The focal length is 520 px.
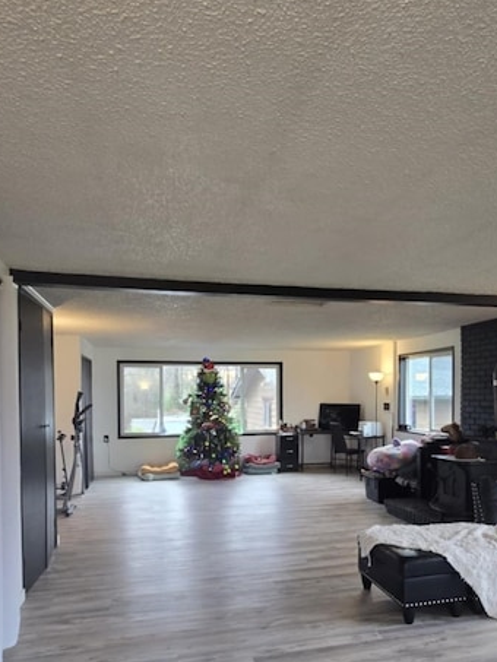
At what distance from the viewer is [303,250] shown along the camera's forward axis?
331cm

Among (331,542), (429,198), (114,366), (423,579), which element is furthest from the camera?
(114,366)

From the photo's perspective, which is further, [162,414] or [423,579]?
[162,414]

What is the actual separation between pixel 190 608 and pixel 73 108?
3.10 metres

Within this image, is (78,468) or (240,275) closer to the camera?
(240,275)

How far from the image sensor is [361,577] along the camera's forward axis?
372cm

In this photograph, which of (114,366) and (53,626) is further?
(114,366)

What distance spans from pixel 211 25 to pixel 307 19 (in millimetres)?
225

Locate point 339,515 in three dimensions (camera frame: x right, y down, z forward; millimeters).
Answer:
(1139, 2309, 6094)

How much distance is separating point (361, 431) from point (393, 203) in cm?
727

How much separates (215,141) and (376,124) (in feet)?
1.80

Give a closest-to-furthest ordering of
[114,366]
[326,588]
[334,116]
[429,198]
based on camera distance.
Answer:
1. [334,116]
2. [429,198]
3. [326,588]
4. [114,366]

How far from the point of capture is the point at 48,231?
3.05 meters

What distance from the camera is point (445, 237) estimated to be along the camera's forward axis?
3019mm

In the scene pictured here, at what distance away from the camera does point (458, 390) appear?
6.97 metres

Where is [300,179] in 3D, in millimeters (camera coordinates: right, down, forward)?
(224, -600, 2240)

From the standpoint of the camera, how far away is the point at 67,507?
643 cm

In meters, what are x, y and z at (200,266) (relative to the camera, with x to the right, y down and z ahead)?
(-0.32, -0.41, 3.79)

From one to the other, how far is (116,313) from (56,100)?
434 centimetres

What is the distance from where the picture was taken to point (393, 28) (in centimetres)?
133

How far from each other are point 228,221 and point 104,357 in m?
7.42

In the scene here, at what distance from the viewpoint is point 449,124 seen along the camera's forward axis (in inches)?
70.3

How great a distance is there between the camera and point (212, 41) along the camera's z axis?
1.40m
